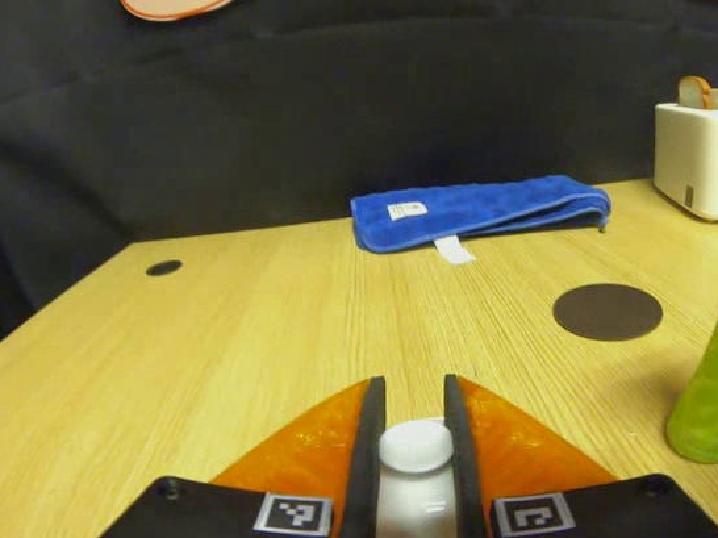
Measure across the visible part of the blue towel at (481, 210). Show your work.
Actual size: about 35.0 cm
Edge pixels: (356, 225), (606, 196)
Size in the image = sqrt((606 - 356)^2 + (225 - 196)^2) = 252 px
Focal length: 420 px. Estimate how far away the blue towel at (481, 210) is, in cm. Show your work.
Distance = focal length * actual size / size in the image = 420 * 35.0 / 252 = 58.3 cm
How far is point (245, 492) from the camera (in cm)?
7.0
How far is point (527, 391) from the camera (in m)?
0.25
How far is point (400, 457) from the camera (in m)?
0.10
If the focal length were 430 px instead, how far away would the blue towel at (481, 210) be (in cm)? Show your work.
Distance = focal length * actual size / size in the image = 430 * 35.0 / 252 = 59.7 cm
